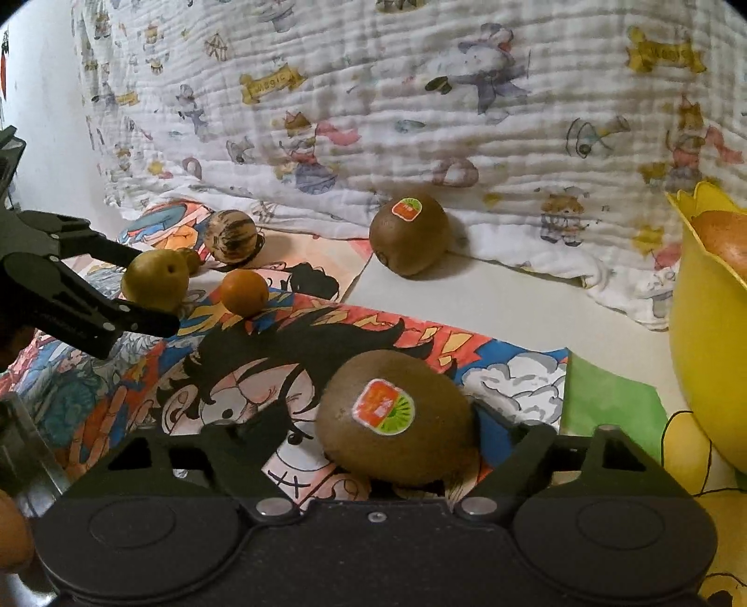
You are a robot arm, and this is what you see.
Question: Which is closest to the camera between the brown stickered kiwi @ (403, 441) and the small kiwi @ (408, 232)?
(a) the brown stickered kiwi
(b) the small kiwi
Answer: (a)

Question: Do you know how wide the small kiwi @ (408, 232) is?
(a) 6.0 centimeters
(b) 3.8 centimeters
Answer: (a)

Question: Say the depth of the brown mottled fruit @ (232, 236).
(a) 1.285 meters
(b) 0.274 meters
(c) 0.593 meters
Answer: (b)

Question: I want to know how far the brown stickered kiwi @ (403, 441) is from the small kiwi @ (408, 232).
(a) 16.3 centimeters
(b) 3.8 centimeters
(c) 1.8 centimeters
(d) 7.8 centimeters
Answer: (a)

